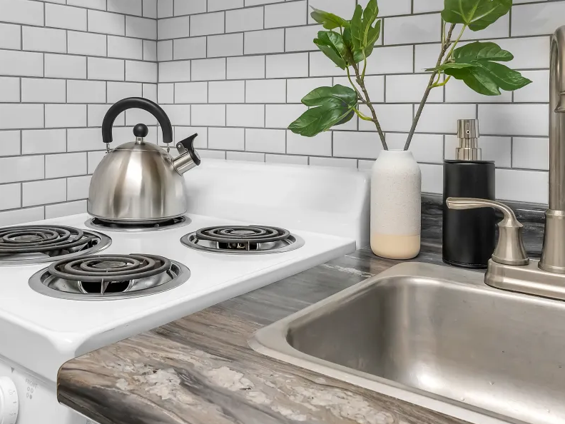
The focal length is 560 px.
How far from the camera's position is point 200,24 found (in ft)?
5.48

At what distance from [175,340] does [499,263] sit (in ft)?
1.81

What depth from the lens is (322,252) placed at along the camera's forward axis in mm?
1110

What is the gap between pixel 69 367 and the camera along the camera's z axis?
62cm

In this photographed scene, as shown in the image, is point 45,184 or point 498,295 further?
point 45,184

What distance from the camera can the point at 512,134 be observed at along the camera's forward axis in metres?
1.15

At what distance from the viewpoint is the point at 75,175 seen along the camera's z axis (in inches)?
64.1

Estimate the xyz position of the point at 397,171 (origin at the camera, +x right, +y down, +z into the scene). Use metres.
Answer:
(0.23, -0.08, 1.10)

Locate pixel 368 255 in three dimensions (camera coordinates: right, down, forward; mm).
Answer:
(180, 90, 1174)

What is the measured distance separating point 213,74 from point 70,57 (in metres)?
0.40

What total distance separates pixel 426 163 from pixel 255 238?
434 mm

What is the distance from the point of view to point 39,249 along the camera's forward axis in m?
1.04

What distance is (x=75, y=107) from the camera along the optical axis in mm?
1598

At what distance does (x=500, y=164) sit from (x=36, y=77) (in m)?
1.19

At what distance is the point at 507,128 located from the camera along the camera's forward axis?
116cm

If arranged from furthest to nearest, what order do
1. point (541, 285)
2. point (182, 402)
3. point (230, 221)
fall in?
point (230, 221)
point (541, 285)
point (182, 402)

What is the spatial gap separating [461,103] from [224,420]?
919 millimetres

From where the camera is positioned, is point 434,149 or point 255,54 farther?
point 255,54

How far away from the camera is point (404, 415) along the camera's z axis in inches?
20.7

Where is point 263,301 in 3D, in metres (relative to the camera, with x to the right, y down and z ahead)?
(-0.03, 0.14, 0.86)

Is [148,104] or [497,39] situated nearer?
[497,39]

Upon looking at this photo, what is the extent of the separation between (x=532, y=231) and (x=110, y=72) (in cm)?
125

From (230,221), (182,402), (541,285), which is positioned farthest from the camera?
(230,221)
